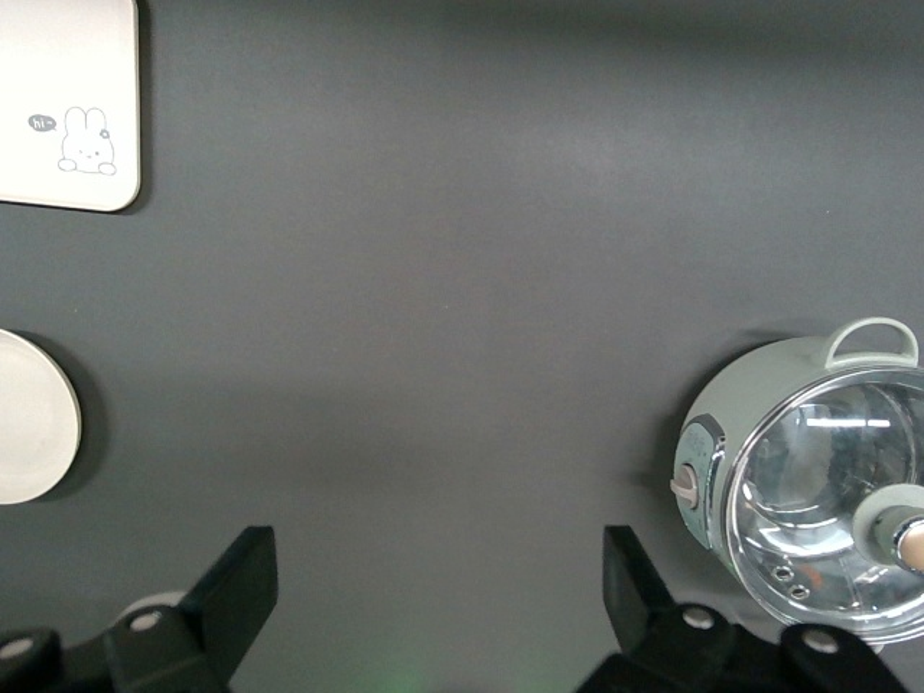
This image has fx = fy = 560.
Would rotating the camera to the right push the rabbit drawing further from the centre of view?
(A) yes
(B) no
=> A
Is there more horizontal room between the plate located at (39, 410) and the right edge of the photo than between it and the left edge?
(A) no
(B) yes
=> B
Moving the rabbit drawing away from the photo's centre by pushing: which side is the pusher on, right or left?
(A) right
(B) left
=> A
